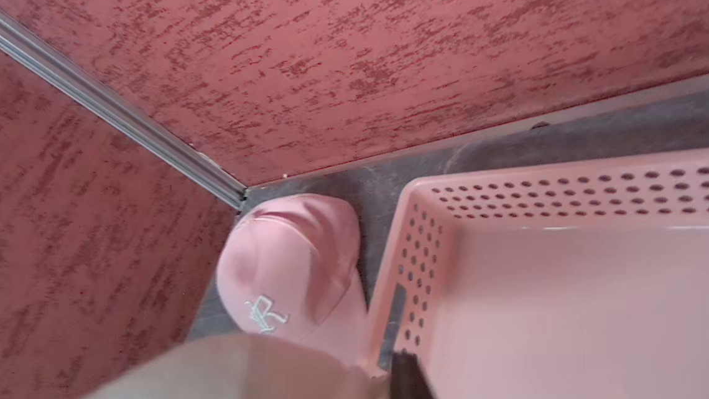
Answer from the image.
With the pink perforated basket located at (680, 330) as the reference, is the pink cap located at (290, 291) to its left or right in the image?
left
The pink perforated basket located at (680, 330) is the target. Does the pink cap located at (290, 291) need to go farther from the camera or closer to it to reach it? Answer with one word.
closer
